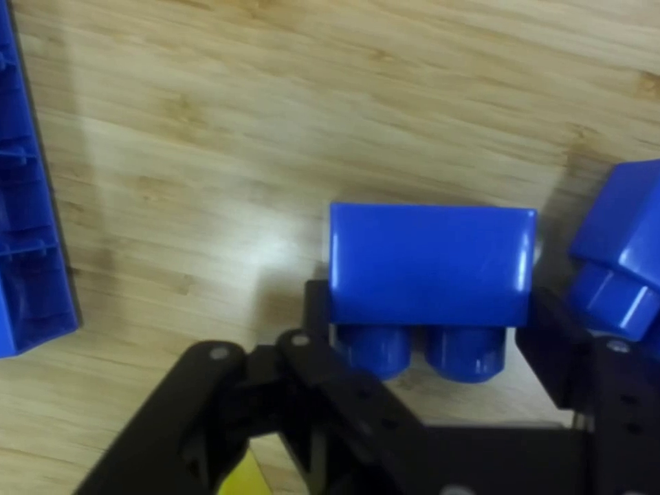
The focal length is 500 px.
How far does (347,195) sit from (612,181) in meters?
0.092

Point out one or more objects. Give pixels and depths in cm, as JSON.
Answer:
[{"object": "small blue block", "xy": [433, 265], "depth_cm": 15.0}]

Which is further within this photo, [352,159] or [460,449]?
[352,159]

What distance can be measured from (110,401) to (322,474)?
123mm

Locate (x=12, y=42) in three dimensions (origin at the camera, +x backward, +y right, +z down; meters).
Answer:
(-0.174, -0.108, -0.070)

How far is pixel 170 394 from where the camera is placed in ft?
0.325

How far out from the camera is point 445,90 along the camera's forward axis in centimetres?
18.0

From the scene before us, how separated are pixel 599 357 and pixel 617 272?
55 mm

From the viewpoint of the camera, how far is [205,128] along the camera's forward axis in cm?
18.2

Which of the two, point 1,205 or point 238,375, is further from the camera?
point 1,205

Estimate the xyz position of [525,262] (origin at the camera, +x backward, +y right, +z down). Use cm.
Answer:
(-15.0, 5.9, 0.5)

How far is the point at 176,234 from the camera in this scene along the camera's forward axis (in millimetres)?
186

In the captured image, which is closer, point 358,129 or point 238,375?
point 238,375

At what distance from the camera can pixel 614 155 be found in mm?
183

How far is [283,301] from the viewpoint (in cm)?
18.9

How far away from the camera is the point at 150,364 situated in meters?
0.192

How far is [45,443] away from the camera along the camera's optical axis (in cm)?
19.6

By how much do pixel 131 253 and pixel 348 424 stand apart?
12.9 cm
